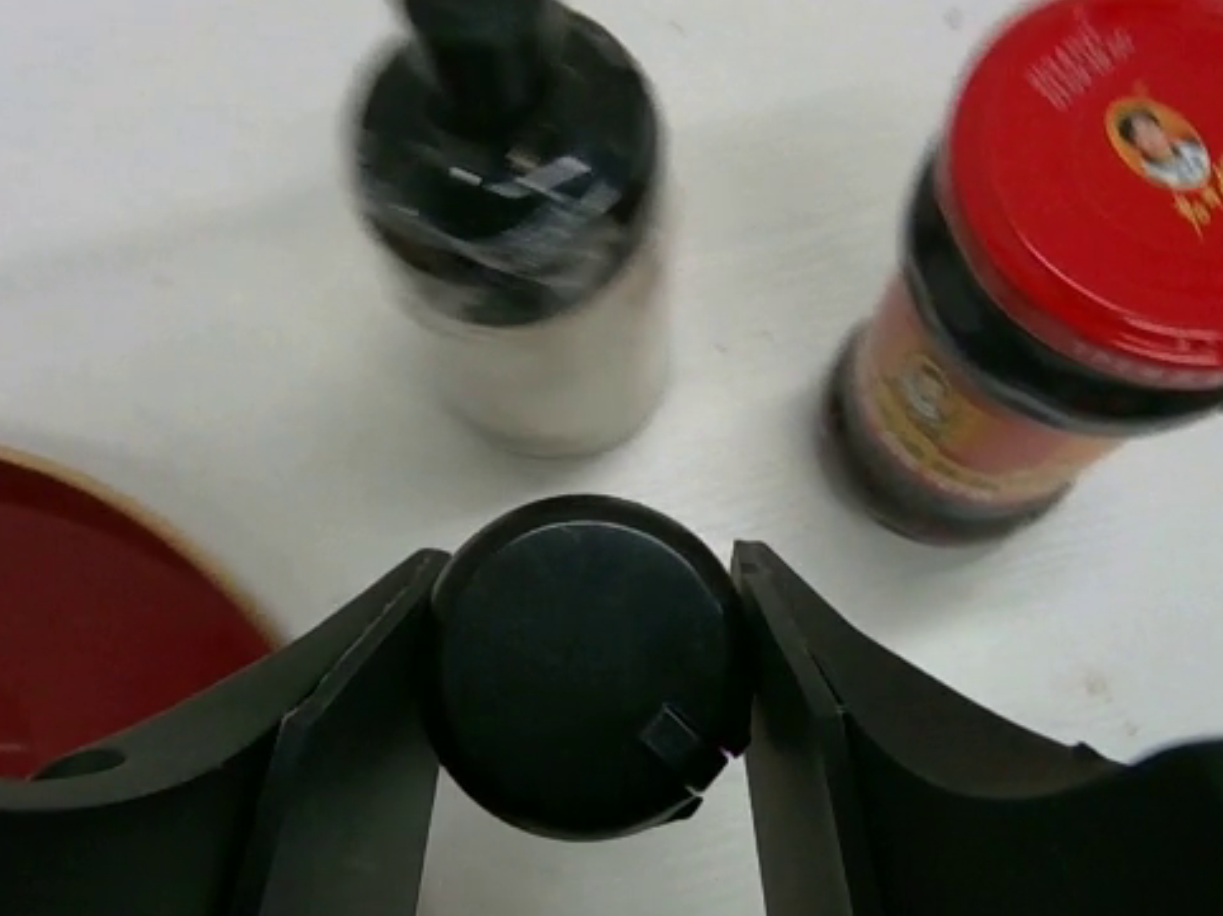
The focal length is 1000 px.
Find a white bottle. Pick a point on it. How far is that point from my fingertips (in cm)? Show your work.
Where the fingertips would meet: pixel (592, 569), depth ~ 14.9 cm
White bottle: pixel (516, 255), depth ~ 17.2 cm
Forward = object depth - fingertip depth = 17.2 - 14.9 = 2.3 cm
Right of the fingertips ~ -1.4 cm
Down from the fingertips ~ -5.1 cm
Straight-line distance = sqrt(forward**2 + right**2 + down**2) = sqrt(2.3**2 + (-1.4)**2 + (-5.1)**2) = 5.8 cm
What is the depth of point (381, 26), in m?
0.318
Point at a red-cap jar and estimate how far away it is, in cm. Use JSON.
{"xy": [1155, 178], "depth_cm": 14.0}
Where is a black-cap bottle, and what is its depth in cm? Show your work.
Pixel: (584, 660)
Edge pixels: (435, 669), (744, 669)
Span in pixels = 744 - 435 = 309 px
Physical span ~ 3.6 cm
Distance = focal length * physical span / span in pixels = 1000 * 3.6 / 309 = 11.7 cm
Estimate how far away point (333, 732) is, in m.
0.088
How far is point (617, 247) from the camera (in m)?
0.182
